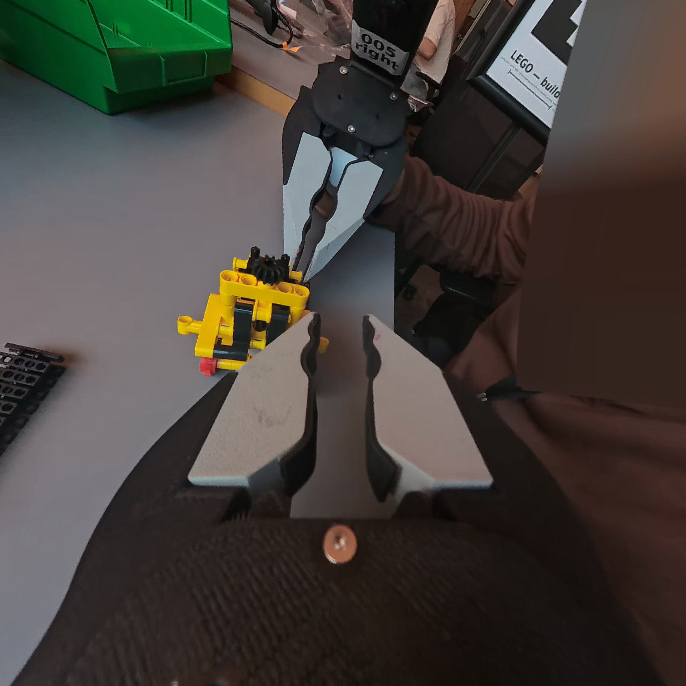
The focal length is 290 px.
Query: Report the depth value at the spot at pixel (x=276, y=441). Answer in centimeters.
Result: 7.2 cm
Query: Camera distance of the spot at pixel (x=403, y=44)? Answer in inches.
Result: 6.9 in
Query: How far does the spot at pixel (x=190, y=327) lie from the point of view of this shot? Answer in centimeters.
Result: 15.5 cm
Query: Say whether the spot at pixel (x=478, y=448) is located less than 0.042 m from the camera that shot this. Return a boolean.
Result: false
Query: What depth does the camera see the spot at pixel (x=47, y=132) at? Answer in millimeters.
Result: 227 mm
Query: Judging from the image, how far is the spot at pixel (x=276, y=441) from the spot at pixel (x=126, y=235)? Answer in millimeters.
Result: 212 mm
